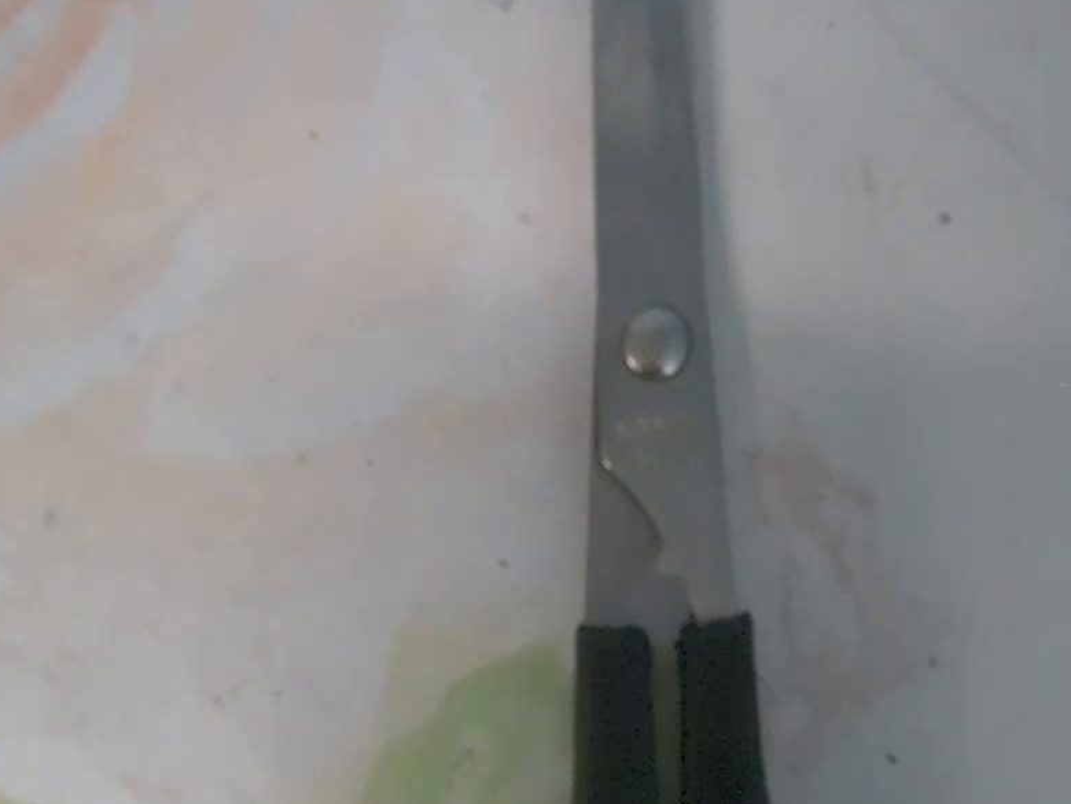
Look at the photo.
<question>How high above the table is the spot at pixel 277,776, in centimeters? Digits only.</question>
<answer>0.0</answer>
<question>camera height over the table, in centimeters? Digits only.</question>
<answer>9.1</answer>
